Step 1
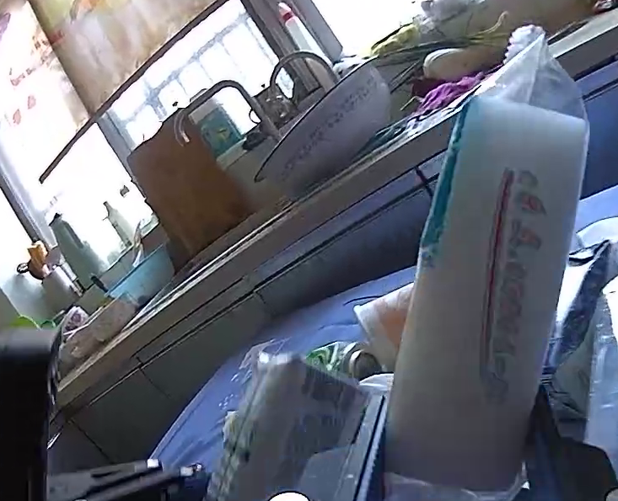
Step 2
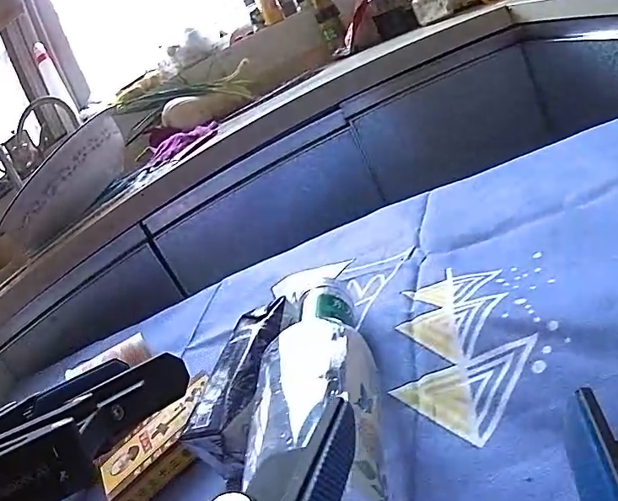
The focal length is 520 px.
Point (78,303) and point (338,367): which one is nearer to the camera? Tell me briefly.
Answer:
Closer: point (338,367)
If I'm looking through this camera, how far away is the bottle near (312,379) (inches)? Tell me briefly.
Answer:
Depth: 10.3 inches.
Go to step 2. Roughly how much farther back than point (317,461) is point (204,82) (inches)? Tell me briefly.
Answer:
45.9 inches.
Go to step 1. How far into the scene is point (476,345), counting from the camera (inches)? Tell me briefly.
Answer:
3.9 inches.
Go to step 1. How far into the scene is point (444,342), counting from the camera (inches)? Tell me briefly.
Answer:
3.9 inches, roughly.
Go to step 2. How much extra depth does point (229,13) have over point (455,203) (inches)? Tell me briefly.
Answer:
I'd say 34.3 inches.
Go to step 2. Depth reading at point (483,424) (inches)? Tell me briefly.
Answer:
Somewhere near 9.6 inches.
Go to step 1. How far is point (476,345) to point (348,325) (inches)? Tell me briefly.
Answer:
I get 22.3 inches.
